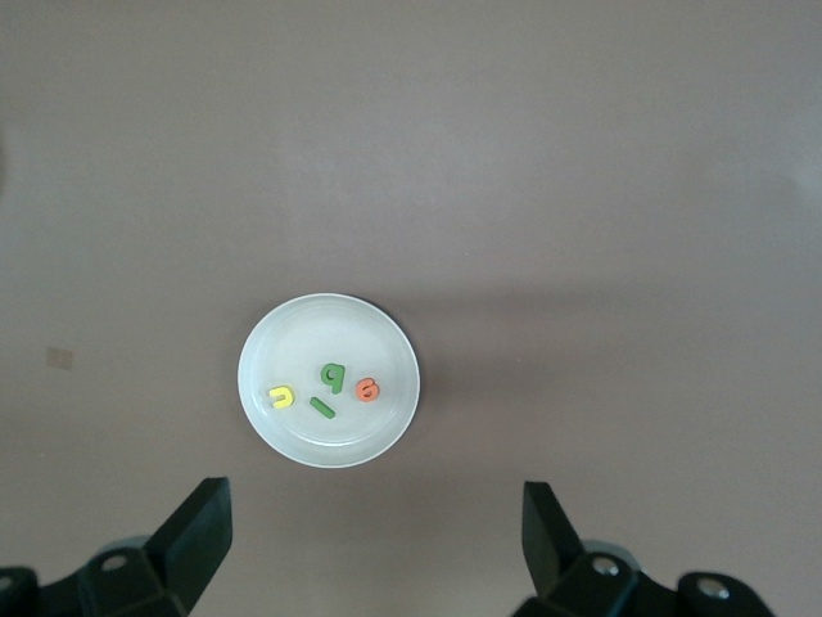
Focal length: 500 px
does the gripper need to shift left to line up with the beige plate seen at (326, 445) Yes
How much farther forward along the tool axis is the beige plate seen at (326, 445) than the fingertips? 15.5 inches from the fingertips.
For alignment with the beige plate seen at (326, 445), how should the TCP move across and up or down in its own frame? It's 3.4 inches to the left and 5.6 inches down in the gripper's frame.
